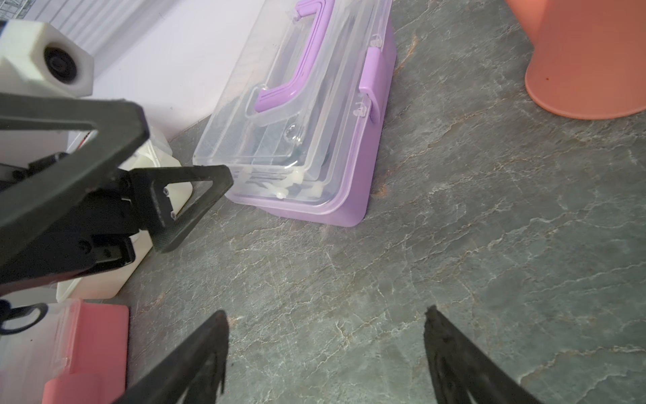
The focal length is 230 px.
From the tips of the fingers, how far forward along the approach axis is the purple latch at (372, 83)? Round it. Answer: 0.18 meters
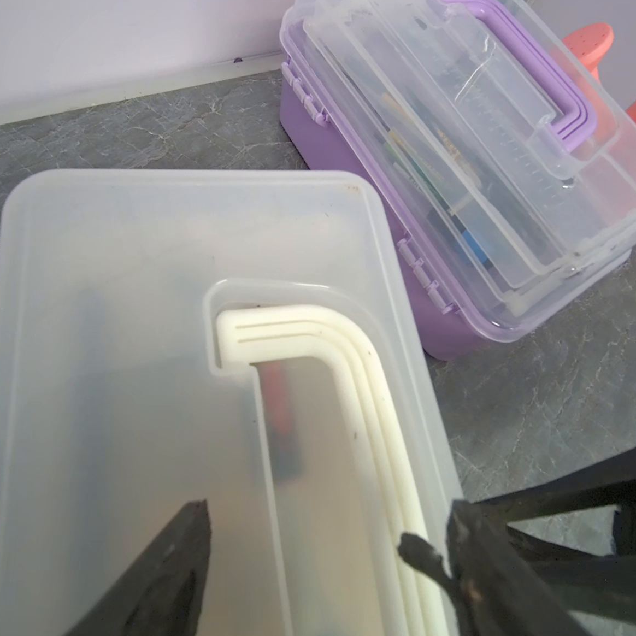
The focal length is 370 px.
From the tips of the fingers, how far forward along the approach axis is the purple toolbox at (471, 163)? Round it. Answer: 0.16 meters
